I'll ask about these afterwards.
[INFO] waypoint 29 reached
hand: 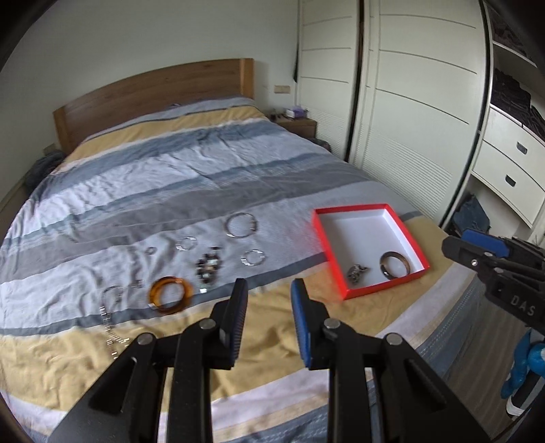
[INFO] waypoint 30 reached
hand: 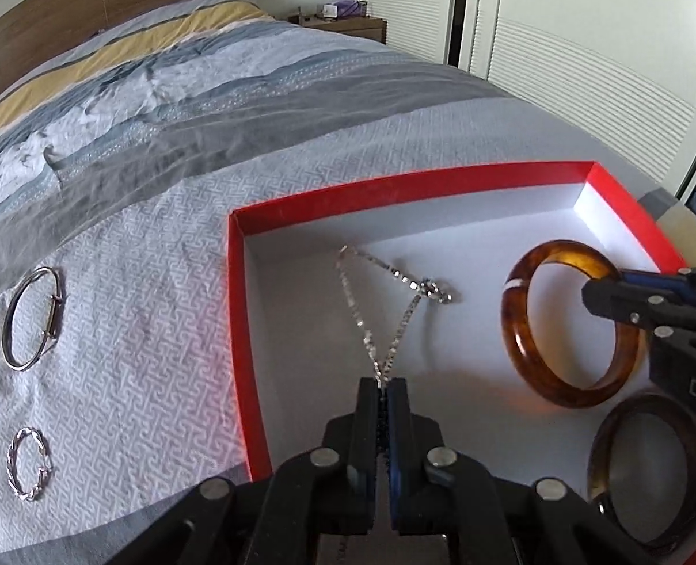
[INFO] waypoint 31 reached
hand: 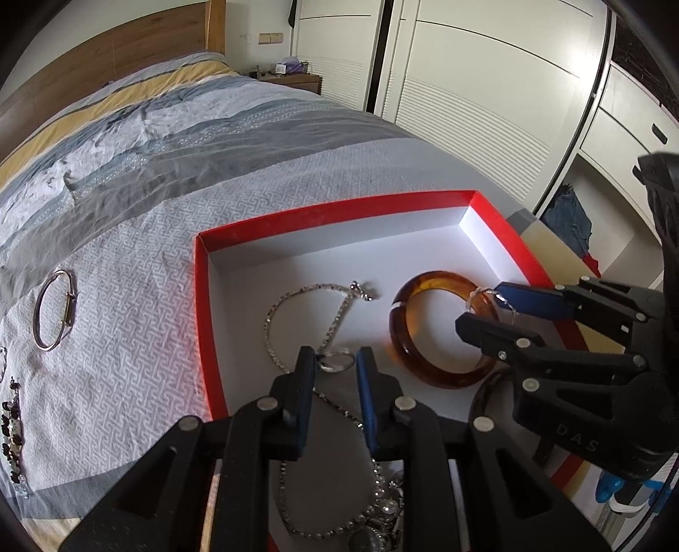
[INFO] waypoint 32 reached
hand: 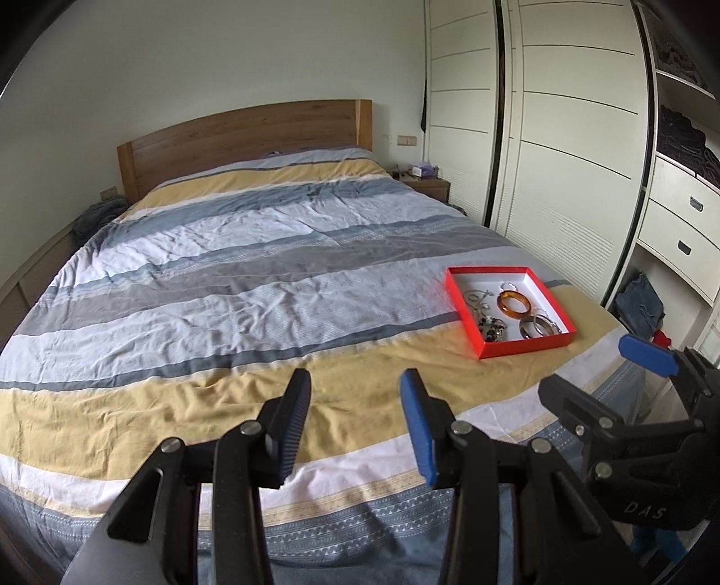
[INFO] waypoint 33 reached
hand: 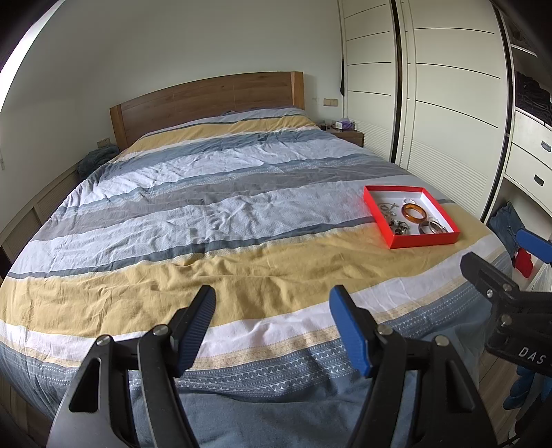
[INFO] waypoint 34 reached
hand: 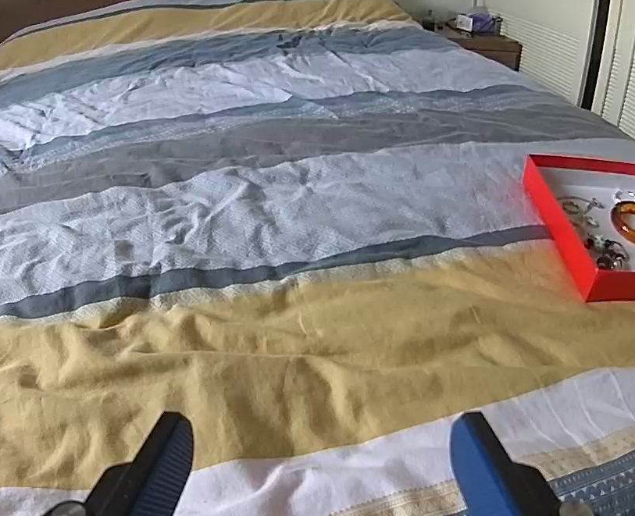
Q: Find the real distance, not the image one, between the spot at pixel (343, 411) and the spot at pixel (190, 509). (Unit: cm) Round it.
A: Approx. 11 cm
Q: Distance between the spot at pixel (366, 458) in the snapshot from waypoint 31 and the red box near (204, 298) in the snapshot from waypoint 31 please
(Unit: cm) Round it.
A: Approx. 11 cm
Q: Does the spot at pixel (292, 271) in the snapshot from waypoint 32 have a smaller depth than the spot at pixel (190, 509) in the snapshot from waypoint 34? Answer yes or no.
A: No
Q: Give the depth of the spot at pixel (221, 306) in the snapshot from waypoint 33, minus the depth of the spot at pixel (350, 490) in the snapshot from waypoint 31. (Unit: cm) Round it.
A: 20 cm
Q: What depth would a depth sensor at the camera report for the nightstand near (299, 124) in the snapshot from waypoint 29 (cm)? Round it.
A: Approx. 165 cm
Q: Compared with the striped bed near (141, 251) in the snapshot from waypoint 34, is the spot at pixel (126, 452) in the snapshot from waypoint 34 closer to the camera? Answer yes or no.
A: Yes
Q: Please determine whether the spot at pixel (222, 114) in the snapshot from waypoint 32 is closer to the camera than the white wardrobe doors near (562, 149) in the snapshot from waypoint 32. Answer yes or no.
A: No
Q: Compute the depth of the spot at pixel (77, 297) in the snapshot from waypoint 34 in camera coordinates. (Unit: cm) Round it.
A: Approx. 37 cm
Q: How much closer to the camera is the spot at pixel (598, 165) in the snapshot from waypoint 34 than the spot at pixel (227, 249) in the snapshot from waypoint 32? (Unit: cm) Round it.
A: 19 cm
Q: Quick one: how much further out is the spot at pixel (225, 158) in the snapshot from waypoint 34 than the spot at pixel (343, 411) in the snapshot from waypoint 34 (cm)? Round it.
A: Approx. 29 cm
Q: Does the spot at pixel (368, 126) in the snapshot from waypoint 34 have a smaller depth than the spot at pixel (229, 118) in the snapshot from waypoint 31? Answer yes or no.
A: No
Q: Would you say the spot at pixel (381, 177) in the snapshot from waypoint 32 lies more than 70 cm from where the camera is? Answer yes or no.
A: Yes
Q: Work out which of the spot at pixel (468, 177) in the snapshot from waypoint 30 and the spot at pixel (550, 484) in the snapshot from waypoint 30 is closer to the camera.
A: The spot at pixel (550, 484) in the snapshot from waypoint 30
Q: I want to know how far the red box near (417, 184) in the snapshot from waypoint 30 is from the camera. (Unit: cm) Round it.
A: Approx. 15 cm
